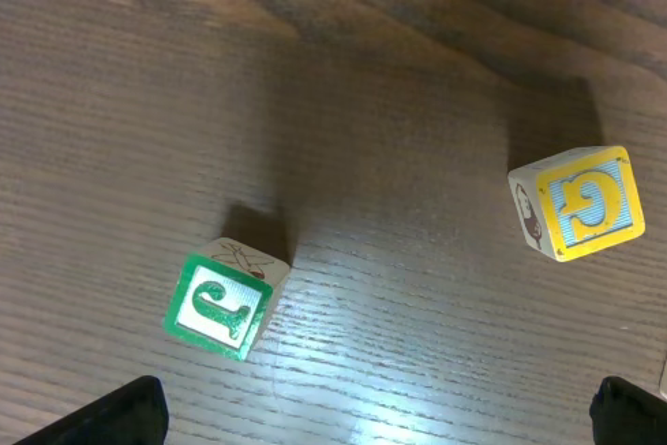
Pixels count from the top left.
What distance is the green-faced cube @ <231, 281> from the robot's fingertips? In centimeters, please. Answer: The fingertips are 7.0 cm from the green-faced cube @ <231, 281>.
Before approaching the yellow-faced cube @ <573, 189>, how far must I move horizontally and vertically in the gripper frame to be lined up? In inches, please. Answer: The sideways and vertical offset from the gripper's axis to the yellow-faced cube @ <573, 189> is 2.5 in right and 1.1 in up.
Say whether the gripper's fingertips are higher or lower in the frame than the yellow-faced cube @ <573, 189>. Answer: The gripper's fingertips are lower in the frame.
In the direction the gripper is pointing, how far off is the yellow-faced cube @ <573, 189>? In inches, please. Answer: 2.4 in ahead.
